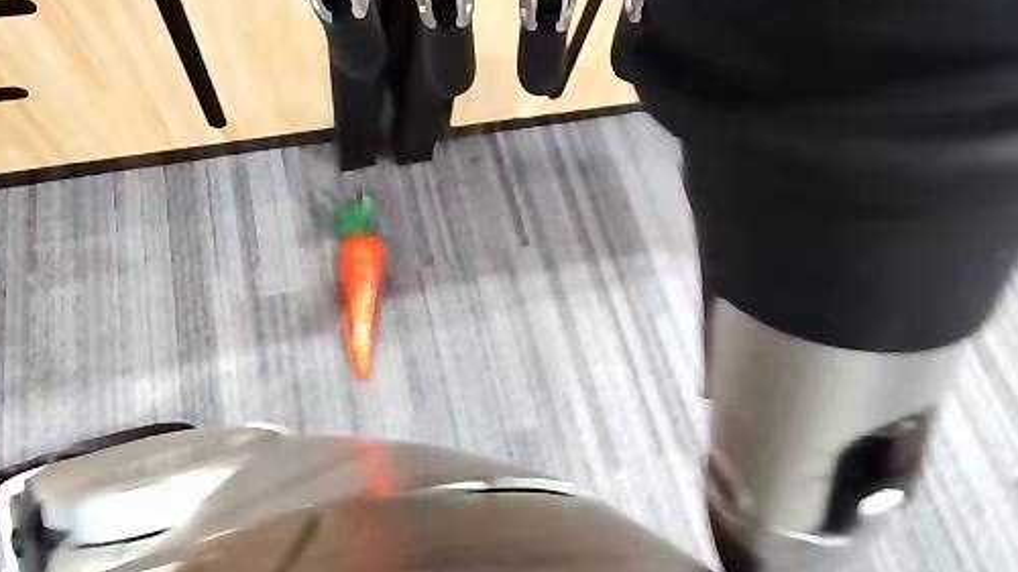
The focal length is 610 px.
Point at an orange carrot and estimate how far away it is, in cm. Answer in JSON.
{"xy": [363, 255], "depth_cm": 66.8}
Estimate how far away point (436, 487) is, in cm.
15.3
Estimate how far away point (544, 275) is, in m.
0.720
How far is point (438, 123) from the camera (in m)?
0.713
